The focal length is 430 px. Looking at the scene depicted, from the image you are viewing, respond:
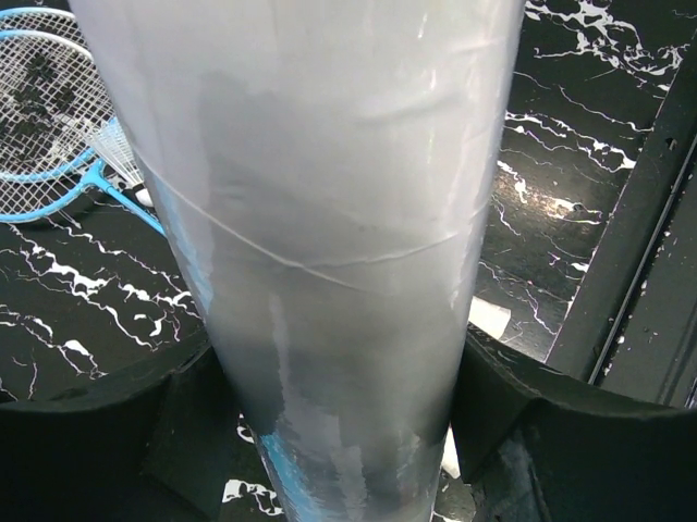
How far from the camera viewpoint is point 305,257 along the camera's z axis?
0.063 metres

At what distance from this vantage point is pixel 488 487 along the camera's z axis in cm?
9.1

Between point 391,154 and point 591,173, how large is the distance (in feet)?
1.260

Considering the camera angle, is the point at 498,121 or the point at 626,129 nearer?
the point at 498,121

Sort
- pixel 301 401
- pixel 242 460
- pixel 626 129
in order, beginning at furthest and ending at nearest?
1. pixel 626 129
2. pixel 242 460
3. pixel 301 401

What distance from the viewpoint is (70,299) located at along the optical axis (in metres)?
0.393

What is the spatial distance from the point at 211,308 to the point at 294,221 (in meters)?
0.031

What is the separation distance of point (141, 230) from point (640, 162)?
46.1 centimetres

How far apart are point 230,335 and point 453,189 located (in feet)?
0.165

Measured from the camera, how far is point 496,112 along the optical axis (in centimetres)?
6.4

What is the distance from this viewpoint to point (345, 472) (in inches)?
3.98

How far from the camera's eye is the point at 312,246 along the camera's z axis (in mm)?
62

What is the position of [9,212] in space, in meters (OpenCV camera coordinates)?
(-0.331, -0.051, 0.408)

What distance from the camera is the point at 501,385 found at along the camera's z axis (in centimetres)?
8.6

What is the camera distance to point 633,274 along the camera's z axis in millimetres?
352

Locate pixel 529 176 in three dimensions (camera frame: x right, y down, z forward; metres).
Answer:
(0.160, -0.079, 0.376)

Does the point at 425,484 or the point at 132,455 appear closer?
the point at 132,455

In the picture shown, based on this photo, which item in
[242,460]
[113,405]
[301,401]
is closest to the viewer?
[113,405]

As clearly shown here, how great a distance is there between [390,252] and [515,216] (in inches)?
13.27

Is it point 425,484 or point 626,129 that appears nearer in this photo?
point 425,484

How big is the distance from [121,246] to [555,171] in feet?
1.333

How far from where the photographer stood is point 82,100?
0.438 m

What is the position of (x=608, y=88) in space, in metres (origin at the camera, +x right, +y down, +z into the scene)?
(0.239, -0.163, 0.388)
